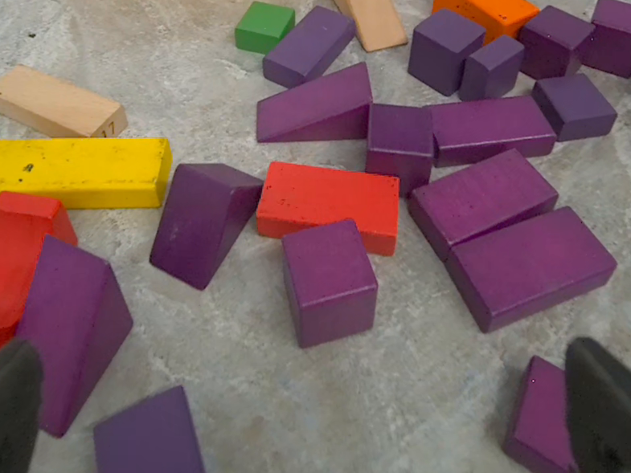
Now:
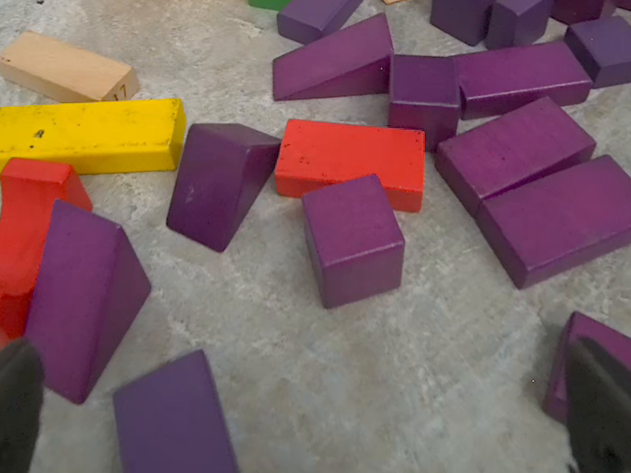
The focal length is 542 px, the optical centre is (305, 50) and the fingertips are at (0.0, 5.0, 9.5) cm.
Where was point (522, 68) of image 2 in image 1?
[492, 120]
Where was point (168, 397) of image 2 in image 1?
[148, 428]
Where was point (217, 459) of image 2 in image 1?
out of view
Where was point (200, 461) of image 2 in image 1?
out of view
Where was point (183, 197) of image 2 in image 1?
[167, 234]
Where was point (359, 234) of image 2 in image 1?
[335, 275]
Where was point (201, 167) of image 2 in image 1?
[185, 206]
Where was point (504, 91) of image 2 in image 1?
[475, 142]
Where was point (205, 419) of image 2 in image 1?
[183, 451]
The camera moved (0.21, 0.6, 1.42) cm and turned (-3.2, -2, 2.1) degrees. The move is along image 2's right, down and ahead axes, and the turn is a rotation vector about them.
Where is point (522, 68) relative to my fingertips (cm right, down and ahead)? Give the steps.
Match in image 1: (492, 120)
Lens distortion: small, but non-square pixels can throw off triangulation
Depth ≈ 25.2 cm
Right of the camera = (x - centre x) * depth / focal length = (522 - 305) * 25.2 / 542 = 10.1 cm
Down from the camera = (y - centre y) * depth / focal length = (68 - 50) * 25.2 / 542 = 0.8 cm
From the fingertips = (right, down, depth) - fingertips = (10.1, 0.8, 25.2) - (0.0, 5.0, 9.5) = (10.1, -4.2, 15.7) cm
Between the fingers? no
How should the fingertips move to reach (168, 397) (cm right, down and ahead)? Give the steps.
Match in image 1: (148, 428)
Lens distortion: small
With the camera's turn undone = (148, 428) rotated by (3.2, 2, -2.1) degrees = (186, 386)
Disparity in x = 186 - 168 = 18 px
Pixels from centre = 186 - 305 = -119 px
Depth = (focal length * move right - pixels from centre * move ahead) / disparity = (542 * 0.21 - (-119) * 1.42) / 18 = (113.82 - (-168.98)) / 18 = 282.8 / 18 = 15.7 cm
Right of the camera ≈ -4.0 cm
Down from the camera ≈ 9.4 cm
From the fingertips = (right, down, depth) - fingertips = (-4.0, 9.4, 15.7) - (0.0, 5.0, 9.5) = (-4.0, 4.4, 6.2) cm
Between the fingers? no
